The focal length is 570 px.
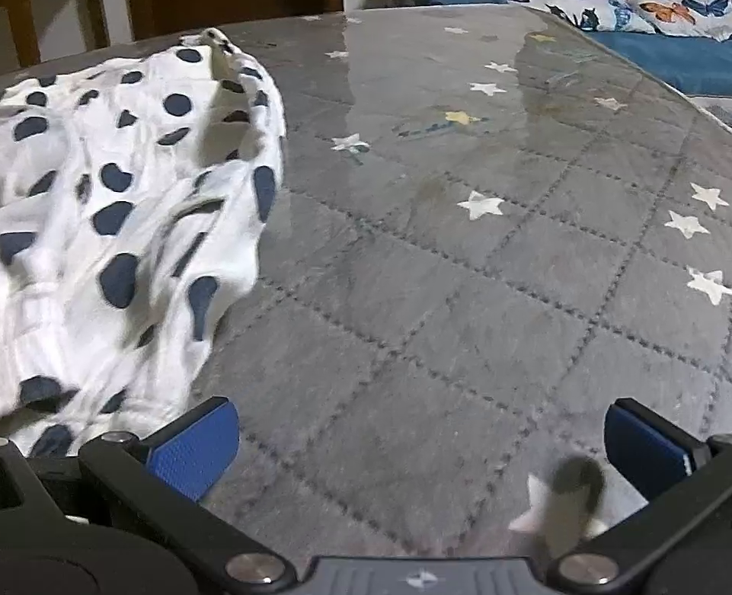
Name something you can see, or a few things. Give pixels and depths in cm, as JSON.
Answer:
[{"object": "grey quilted table cover", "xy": [535, 234], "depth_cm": 24.4}, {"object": "blue sofa", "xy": [725, 67], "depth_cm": 149.8}, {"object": "garment", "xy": [94, 234], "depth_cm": 20.5}]

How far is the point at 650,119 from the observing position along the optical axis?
0.34 metres

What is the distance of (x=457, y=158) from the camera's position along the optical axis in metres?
0.30

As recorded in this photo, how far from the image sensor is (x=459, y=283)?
0.22m

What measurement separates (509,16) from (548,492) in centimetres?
56.3

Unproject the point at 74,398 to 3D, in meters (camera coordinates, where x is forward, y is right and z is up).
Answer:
(0.171, -0.099, -0.034)

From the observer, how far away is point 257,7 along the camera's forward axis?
220.8 cm

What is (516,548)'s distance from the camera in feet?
0.45

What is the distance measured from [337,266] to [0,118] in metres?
0.27

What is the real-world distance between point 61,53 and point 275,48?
2097mm

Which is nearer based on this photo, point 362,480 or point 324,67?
point 362,480

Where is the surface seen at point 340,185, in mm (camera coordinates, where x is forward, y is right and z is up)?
(284, -13, 57)

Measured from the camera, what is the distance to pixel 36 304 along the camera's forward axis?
0.16m

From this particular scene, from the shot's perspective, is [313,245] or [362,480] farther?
[313,245]

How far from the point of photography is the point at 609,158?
29.8 cm

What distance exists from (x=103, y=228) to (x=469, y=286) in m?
0.15

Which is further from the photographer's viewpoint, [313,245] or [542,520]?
[313,245]

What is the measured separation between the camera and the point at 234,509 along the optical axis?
0.15 metres
